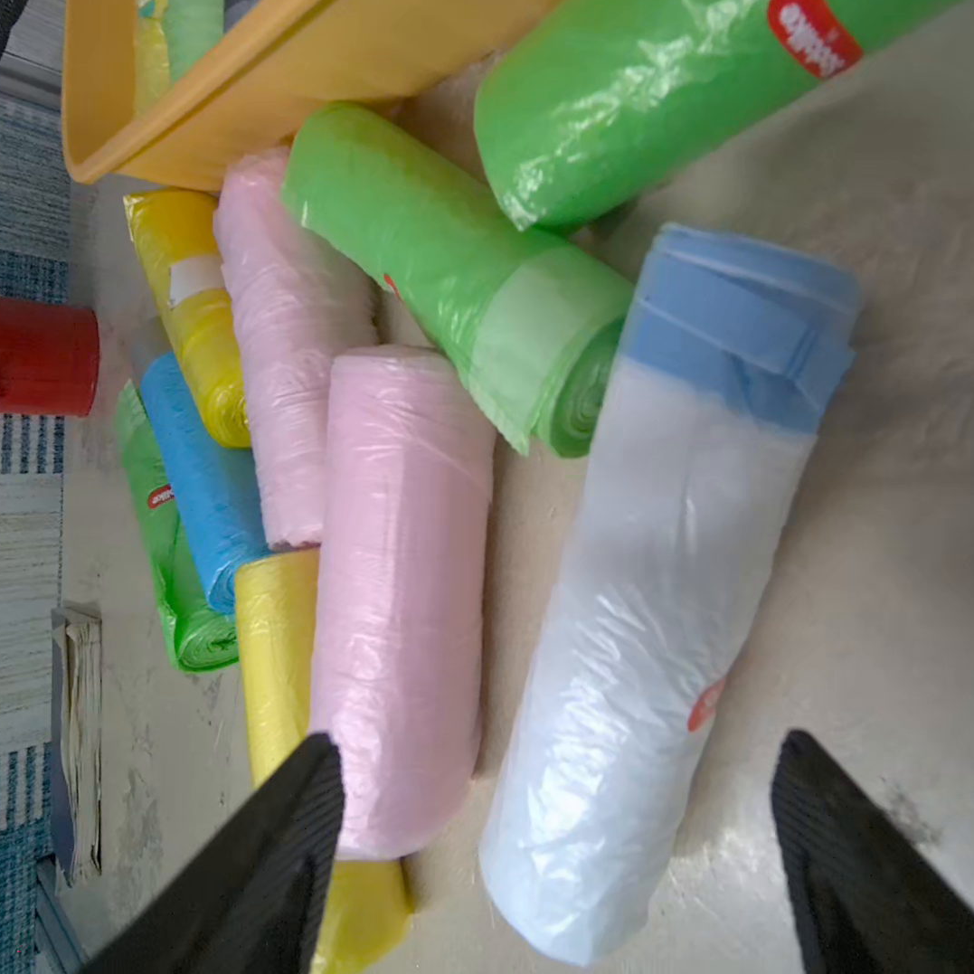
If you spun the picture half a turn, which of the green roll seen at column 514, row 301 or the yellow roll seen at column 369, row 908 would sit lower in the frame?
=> the green roll
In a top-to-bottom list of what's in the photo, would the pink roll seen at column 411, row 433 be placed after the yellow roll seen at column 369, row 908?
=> no
